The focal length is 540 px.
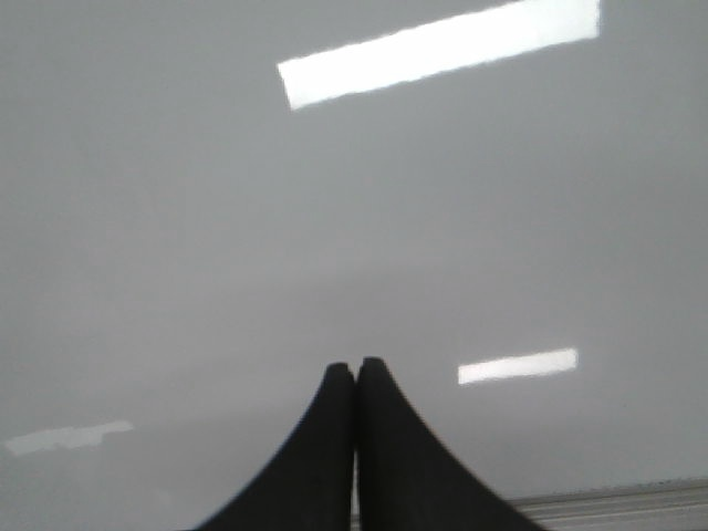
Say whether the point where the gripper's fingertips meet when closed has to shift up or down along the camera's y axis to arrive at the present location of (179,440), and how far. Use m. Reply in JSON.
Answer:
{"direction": "down", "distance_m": 0.063}

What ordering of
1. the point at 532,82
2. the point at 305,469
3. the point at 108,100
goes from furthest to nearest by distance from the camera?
the point at 108,100 → the point at 532,82 → the point at 305,469

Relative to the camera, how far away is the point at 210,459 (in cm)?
28.0

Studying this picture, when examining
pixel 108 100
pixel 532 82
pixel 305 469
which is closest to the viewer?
pixel 305 469

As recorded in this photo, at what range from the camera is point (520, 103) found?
24.9 centimetres

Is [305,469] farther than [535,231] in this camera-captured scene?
No

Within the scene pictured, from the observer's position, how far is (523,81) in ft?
0.812

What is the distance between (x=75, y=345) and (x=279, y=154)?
138mm

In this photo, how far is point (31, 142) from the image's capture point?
27.2 centimetres

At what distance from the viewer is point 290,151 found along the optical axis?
25.8 centimetres

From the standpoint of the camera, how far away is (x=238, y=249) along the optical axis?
0.264 meters

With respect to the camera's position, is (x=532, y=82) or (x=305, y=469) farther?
(x=532, y=82)

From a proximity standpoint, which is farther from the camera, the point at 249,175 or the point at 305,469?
the point at 249,175

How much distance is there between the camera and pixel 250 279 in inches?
10.46

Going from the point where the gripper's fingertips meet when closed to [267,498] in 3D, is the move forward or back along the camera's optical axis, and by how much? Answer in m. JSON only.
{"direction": "back", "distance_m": 0.049}

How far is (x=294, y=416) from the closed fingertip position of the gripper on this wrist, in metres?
0.173

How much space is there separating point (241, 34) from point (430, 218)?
13.0 cm

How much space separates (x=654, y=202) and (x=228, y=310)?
0.209m

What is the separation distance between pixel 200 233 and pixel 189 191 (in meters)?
0.021

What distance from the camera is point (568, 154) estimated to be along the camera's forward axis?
251mm

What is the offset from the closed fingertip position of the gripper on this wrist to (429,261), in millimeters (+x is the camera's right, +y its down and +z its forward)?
(34, -28, 145)

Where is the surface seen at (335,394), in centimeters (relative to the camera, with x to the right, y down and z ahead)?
(-0.4, 2.5, 9.7)

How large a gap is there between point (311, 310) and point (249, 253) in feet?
0.135

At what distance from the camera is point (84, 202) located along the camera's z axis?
0.265m

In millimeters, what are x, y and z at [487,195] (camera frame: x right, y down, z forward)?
(61, -28, 257)

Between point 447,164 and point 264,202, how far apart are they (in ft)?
0.293

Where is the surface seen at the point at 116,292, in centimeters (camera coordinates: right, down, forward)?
(-11.8, 1.9, 26.7)
